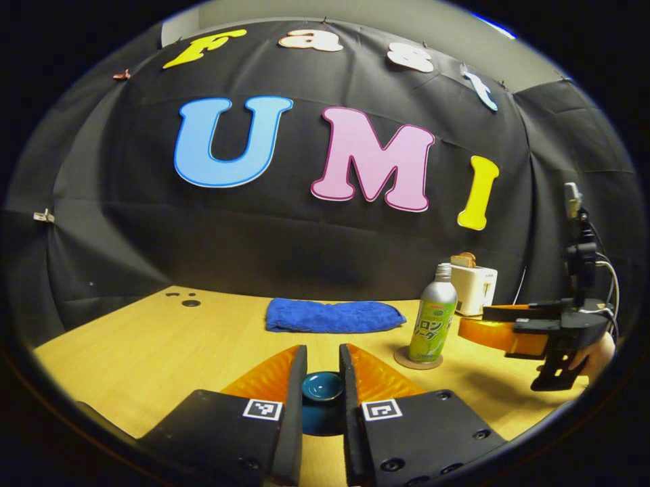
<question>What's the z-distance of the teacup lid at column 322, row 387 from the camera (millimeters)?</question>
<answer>95 millimeters</answer>
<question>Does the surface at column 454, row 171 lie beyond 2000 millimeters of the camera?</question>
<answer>No</answer>
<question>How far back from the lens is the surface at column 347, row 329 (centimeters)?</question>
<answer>47.1 centimeters</answer>
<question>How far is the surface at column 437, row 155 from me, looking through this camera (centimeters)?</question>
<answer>62.6 centimeters</answer>
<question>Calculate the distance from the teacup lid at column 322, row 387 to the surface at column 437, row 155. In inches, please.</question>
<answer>31.0 inches</answer>
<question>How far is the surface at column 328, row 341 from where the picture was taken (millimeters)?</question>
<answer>416 millimeters</answer>
